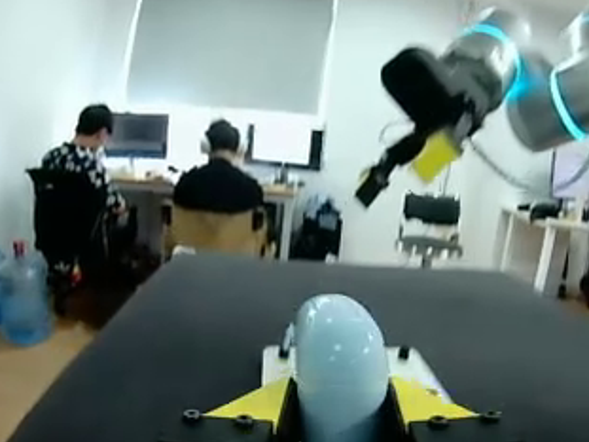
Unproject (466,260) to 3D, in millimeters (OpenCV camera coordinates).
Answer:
(1312, 304, 2843)

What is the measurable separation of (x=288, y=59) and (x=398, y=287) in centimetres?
252.5

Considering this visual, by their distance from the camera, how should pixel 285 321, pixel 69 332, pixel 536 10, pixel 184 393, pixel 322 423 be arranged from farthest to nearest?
pixel 536 10, pixel 69 332, pixel 285 321, pixel 184 393, pixel 322 423

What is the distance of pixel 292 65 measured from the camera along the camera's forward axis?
2.789 meters

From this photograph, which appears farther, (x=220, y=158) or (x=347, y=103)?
(x=347, y=103)

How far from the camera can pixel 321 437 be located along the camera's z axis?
0.099m

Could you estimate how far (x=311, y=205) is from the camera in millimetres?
2867

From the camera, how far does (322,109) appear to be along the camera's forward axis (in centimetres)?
284.1

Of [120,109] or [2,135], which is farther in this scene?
[120,109]

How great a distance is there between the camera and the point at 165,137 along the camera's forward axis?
262.4 centimetres

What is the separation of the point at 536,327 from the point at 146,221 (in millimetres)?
2383

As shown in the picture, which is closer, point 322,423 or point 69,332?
point 322,423

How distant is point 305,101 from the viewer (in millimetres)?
2830

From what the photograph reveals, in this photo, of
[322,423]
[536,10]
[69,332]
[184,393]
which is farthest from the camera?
[536,10]

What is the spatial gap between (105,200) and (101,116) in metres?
0.429

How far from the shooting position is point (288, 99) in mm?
2828

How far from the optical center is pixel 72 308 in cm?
197.8

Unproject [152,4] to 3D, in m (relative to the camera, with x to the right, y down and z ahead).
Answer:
(-1.166, -1.696, 2.695)

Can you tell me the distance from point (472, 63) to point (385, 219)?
2593 millimetres

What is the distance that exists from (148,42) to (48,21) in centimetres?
89.6

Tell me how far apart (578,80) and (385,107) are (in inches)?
101.87

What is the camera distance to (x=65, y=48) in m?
2.266

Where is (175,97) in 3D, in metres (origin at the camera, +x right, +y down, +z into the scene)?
(-0.911, -0.919, 2.817)
